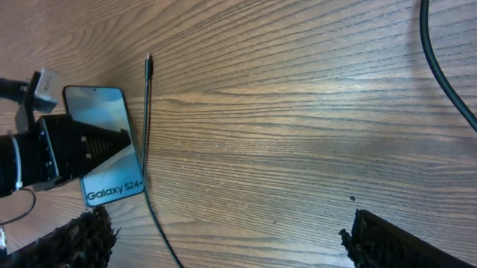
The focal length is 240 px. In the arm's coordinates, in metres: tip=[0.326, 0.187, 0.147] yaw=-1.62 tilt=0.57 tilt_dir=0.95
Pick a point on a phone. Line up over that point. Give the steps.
Phone: pixel (95, 103)
Where the gripper would land: (313, 151)
Gap right in the picture ≈ -0.278 m
Gap up in the picture ≈ 0.041 m
Picture right, in the arm's axes = (cos(yaw), sin(yaw)) = (cos(-1.62), sin(-1.62)) = (-0.049, -0.999)
Picture up, in the arm's axes = (-sin(yaw), cos(yaw)) = (0.999, -0.049)
Move = gap right · picture right + gap up · picture up = -0.278 · (-0.049, -0.999) + 0.041 · (0.999, -0.049) = (0.055, 0.276) m
Target = tip + move = (0.326, 0.187) + (0.055, 0.276) = (0.381, 0.463) m
Length of the move = √(0.055² + 0.276²) = 0.281 m
Lined up already (within 0.02 m)? 0.281 ≥ 0.02, so no
